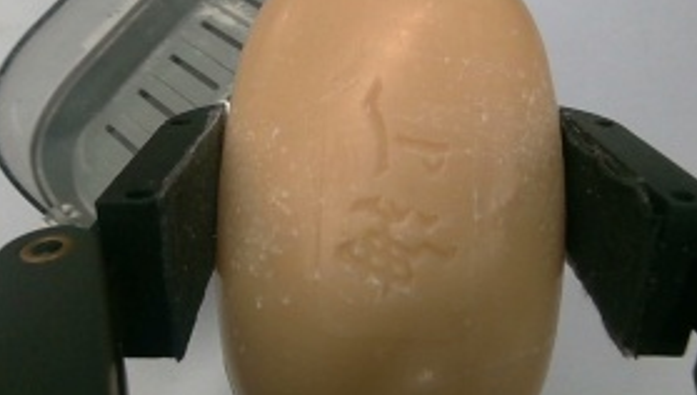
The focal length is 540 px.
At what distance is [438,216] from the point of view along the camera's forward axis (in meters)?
0.08

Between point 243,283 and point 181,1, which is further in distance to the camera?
point 181,1

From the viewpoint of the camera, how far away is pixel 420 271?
0.08 metres

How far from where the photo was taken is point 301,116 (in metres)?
0.09

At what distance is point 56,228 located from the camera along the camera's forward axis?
0.08m

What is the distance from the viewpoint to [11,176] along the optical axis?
156 mm

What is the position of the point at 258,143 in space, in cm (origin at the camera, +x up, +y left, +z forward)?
(0.9, 1.5, 9.0)

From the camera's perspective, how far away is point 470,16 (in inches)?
3.62

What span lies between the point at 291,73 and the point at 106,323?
0.05 meters

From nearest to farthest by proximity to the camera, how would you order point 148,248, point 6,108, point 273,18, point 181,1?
point 148,248, point 273,18, point 6,108, point 181,1

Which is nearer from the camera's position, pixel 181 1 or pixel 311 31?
pixel 311 31

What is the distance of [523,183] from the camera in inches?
3.50

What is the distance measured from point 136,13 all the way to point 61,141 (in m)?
0.05

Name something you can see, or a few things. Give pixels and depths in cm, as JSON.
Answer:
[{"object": "grey soap dish", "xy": [136, 58], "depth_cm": 18.8}, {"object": "tan oval soap bar", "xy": [390, 208], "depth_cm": 8.2}]

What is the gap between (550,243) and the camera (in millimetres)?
92

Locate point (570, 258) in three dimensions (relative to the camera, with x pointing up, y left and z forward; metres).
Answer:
(-0.011, -0.040, 0.099)

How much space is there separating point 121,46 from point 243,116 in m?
0.12

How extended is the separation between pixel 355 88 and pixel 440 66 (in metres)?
0.01
